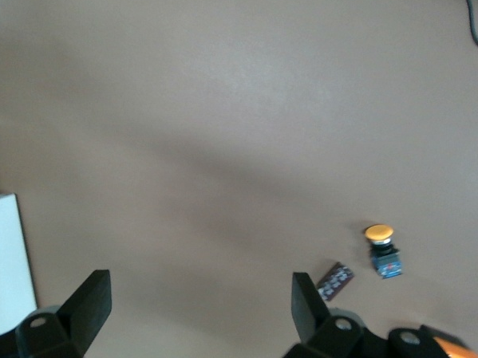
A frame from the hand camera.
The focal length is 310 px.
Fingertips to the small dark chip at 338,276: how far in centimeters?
roughly 40.4 centimeters
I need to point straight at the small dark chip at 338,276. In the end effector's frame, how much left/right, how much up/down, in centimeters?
right: 19.9 centimeters, then down: 15.4 centimeters
